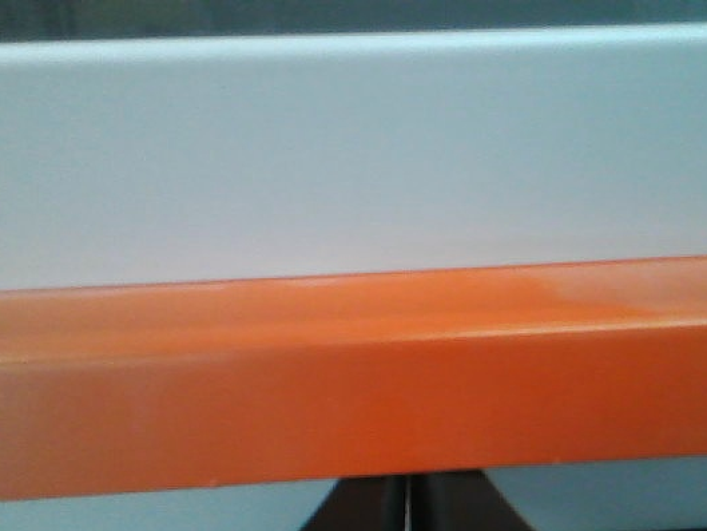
Checking alignment with the orange bar located at (234, 381): does the arm go left or right?
=> Left for the orange bar located at (234, 381).
I want to know how far the orange bar located at (234, 381) is from the camera.
=> Its depth is about 8.9 centimetres.
